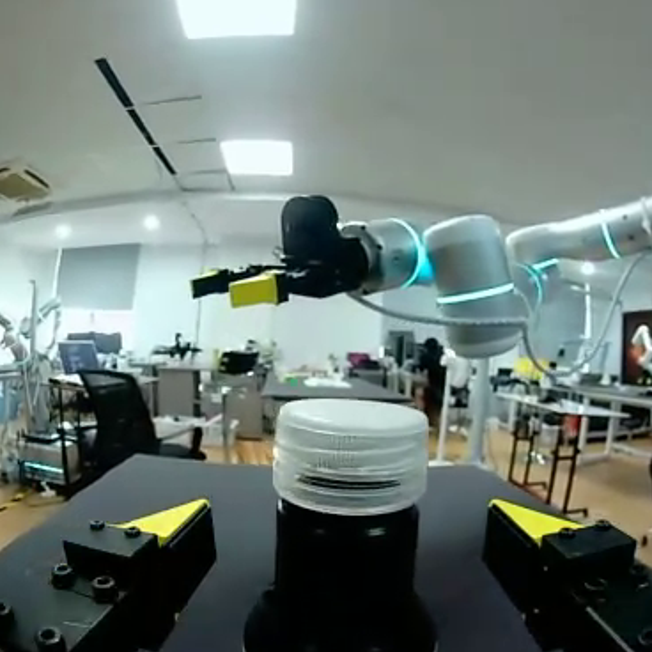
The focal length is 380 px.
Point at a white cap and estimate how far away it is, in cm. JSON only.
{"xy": [351, 457], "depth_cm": 8.0}
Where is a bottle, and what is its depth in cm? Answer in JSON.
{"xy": [339, 635], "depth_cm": 7.9}
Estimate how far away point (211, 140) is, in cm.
228.8
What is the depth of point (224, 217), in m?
3.652
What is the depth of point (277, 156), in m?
2.514
